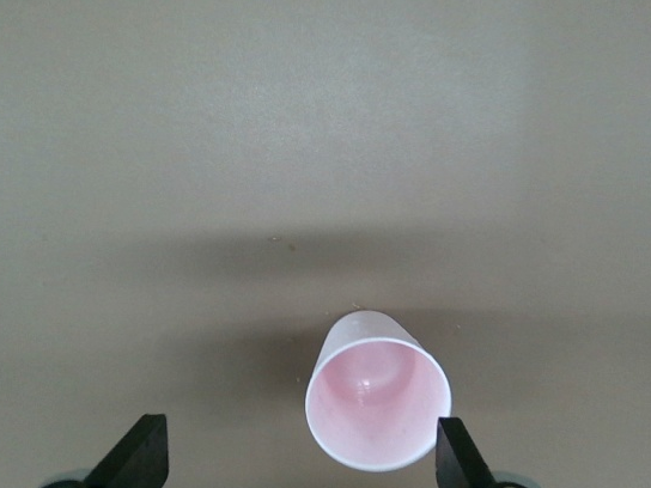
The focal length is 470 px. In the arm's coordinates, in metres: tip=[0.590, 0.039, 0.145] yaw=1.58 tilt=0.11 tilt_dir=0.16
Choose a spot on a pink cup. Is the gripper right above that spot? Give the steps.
Pink cup: pixel (378, 396)
Spot straight below the gripper: (314, 300)
Gap right in the picture ≈ 0.042 m
Gap up in the picture ≈ -0.064 m
Picture right, in the arm's axes = (cos(yaw), sin(yaw)) = (cos(1.58), sin(1.58)) = (-0.009, 1.000)
Picture up, in the arm's axes = (-sin(yaw), cos(yaw)) = (-1.000, -0.009)
Move = gap right × picture right + gap up × picture up = 0.042 × (-0.009, 1.000) + (-0.064) × (-1.000, -0.009) = (0.064, 0.043) m
Goal = tip + move = (0.590, 0.039) + (0.064, 0.043) = (0.654, 0.082) m
Distance to move = √(0.064² + 0.043²) = 0.077 m
Lined up (within 0.02 m)? 0.077 ≥ 0.02, so no
